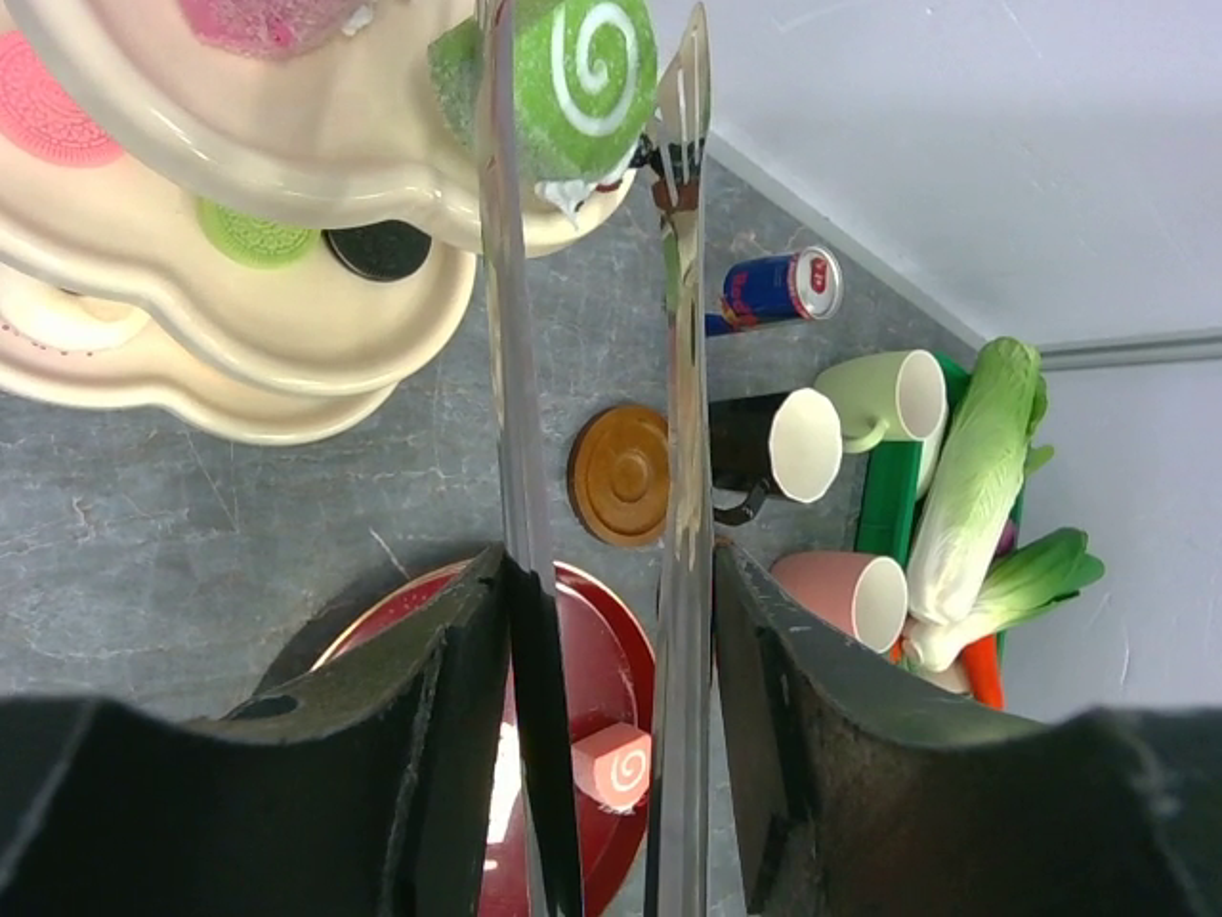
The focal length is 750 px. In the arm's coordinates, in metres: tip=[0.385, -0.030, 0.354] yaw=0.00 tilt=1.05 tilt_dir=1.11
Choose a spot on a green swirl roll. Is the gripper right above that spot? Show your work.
Green swirl roll: at (583, 52)
Going straight down, the gripper lands at: (243, 507)
Offset right in the image ≈ 0.006 m
Offset up in the image ≈ 0.114 m
Image right, in the arm's axes = (cos(yaw), sin(yaw)) = (cos(0.00), sin(0.00)) = (1.000, 0.000)
Image up, in the arm's axes = (-sin(yaw), cos(yaw)) = (0.000, 1.000)
Move = offset right · image right + offset up · image up = 0.006 · (1.000, 0.000) + 0.114 · (0.000, 1.000) = (0.006, 0.114) m
Goal = tip + move = (0.385, -0.030) + (0.006, 0.114) = (0.391, 0.084) m
Length of the move = √(0.006² + 0.114²) = 0.114 m
Lined up (within 0.02 m)? 0.114 ≥ 0.02, so no
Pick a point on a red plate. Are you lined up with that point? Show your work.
Red plate: at (604, 644)
Going straight down, the gripper lands at: (243, 507)
Offset right in the image ≈ 0.253 m
Offset up in the image ≈ -0.110 m
Image right, in the arm's axes = (cos(yaw), sin(yaw)) = (cos(0.00), sin(0.00)) = (1.000, 0.000)
Image up, in the arm's axes = (-sin(yaw), cos(yaw)) = (0.000, 1.000)
Move = offset right · image right + offset up · image up = 0.253 · (1.000, 0.000) + (-0.110) · (0.000, 1.000) = (0.253, -0.110) m
Goal = tip + move = (0.385, -0.030) + (0.253, -0.110) = (0.638, -0.140) m
Length of the move = √(0.253² + (-0.110)²) = 0.276 m
Lined up (within 0.02 m)? 0.276 ≥ 0.02, so no
